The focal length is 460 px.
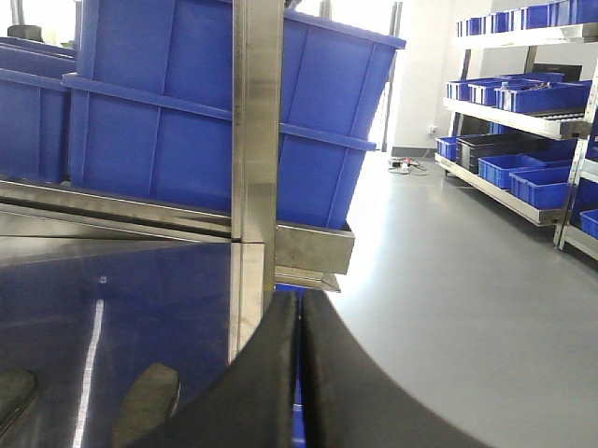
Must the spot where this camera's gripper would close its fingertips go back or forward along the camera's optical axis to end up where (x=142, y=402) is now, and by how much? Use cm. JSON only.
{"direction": "forward", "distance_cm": 21.5}

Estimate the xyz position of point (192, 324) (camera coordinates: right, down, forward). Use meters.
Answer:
(-0.109, 0.114, 0.464)

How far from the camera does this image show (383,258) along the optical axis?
2558mm

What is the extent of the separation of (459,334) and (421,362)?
0.274m

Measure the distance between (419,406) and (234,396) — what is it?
0.028m

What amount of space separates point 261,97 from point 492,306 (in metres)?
1.850

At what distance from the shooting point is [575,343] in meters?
1.867

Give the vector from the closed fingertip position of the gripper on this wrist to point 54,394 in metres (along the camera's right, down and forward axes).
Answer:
(-0.190, 0.112, 0.238)

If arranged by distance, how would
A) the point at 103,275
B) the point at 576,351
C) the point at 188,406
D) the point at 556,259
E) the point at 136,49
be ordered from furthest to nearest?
the point at 556,259
the point at 576,351
the point at 136,49
the point at 103,275
the point at 188,406

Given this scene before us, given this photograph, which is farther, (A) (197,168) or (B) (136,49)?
(A) (197,168)

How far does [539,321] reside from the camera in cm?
200.3

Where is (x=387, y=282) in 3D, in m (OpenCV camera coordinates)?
(0.417, 0.357, 2.283)

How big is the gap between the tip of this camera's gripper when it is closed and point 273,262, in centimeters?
54.8

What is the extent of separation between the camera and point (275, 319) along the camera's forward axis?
99mm

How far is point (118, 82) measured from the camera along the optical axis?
679 millimetres

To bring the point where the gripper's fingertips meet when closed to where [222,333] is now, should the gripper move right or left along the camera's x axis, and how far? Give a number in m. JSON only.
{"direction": "left", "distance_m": 0.077}

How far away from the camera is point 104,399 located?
35.8cm

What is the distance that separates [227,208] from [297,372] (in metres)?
0.655

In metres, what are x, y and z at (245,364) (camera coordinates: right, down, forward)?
(-0.010, 0.027, 0.082)

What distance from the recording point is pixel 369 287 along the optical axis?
87.96 inches

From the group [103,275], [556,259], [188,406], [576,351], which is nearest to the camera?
[188,406]

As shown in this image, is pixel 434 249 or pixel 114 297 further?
pixel 434 249

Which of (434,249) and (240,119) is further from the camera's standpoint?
(434,249)

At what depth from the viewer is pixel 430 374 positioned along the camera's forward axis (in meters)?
1.627

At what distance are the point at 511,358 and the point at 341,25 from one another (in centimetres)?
153.2

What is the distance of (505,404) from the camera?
1502mm

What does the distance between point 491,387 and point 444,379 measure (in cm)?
15.4
